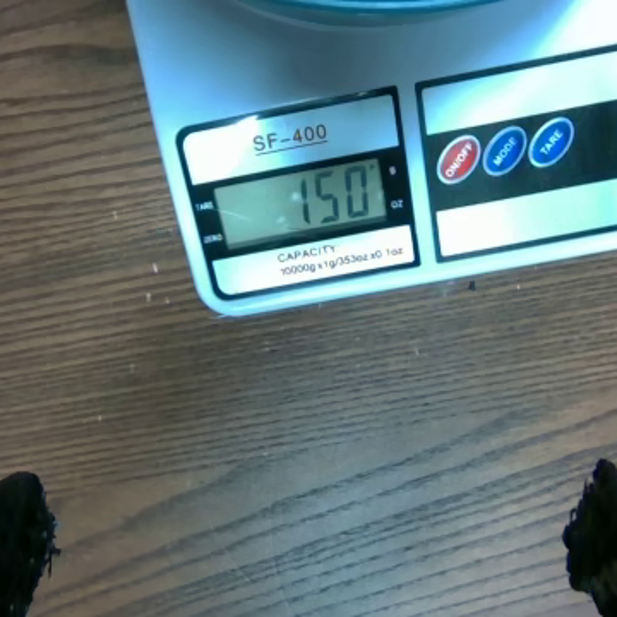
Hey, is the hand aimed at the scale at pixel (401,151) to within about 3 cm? nope
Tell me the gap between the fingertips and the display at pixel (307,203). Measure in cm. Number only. 10.6
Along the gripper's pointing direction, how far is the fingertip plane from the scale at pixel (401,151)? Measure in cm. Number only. 10.5
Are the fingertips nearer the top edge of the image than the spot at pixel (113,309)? nope
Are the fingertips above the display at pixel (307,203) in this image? nope
